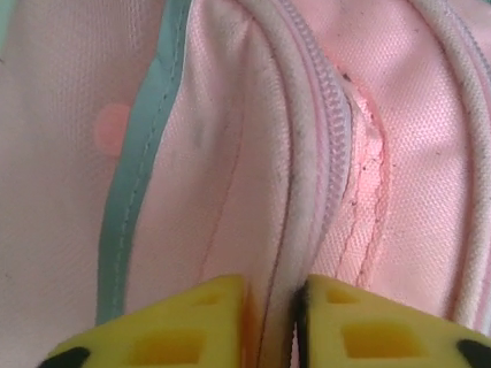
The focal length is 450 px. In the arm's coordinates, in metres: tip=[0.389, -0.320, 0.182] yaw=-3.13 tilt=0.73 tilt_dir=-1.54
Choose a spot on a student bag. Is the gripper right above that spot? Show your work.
Student bag: at (409, 143)
Spot straight below the gripper: (272, 295)
Error right in the image ≈ 0.033 m
Error up in the image ≈ 0.034 m
Image right, in the arm's axes = (cos(yaw), sin(yaw)) = (cos(-3.13), sin(-3.13)) = (-1.000, -0.012)
Image up, in the arm's axes = (-sin(yaw), cos(yaw)) = (0.012, -1.000)
Move = error right * image right + error up * image up = 0.033 * (-1.000, -0.012) + 0.034 * (0.012, -1.000) = (-0.033, -0.034) m
New position = tip + move = (0.389, -0.320) + (-0.033, -0.034) = (0.356, -0.354) m
Length of the move = sqrt((-0.033)^2 + (-0.034)^2) = 0.047 m
Lined up (within 0.02 m)? 0.047 >= 0.02, so no
